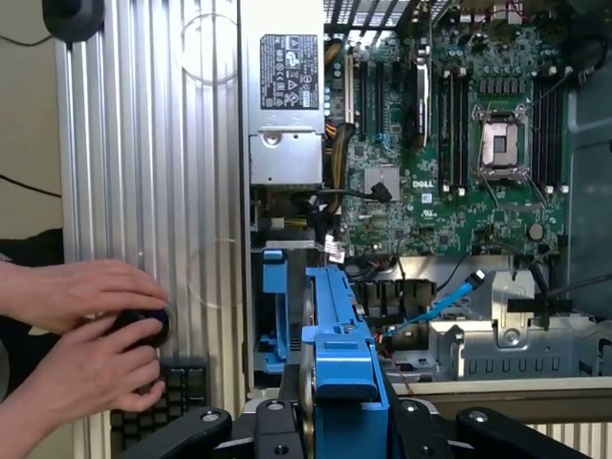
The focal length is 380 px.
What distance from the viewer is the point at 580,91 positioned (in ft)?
1.54

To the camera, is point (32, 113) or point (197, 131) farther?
point (32, 113)

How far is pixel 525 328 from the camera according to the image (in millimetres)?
416

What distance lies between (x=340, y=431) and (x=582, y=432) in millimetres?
598

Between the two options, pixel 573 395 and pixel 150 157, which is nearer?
pixel 573 395

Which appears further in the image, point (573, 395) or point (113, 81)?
point (113, 81)

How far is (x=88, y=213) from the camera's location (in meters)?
0.49

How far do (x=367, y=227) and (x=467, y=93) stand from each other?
0.692 feet

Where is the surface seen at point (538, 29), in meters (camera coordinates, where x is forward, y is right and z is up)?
(0.476, 0.299, 0.262)

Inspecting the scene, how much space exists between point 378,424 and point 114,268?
0.40 m

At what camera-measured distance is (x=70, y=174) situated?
1.603ft

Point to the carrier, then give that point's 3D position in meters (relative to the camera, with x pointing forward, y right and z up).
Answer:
[339,344], at (0.119, 0.011, -0.035)

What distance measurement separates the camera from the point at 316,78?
32.6 centimetres

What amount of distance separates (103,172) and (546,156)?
1.901 ft

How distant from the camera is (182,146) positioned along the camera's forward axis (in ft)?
1.63

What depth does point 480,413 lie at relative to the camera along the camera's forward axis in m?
0.10

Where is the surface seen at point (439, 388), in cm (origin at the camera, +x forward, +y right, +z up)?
(34.5, 12.4, -14.3)

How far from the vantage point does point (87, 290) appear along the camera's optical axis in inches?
15.94
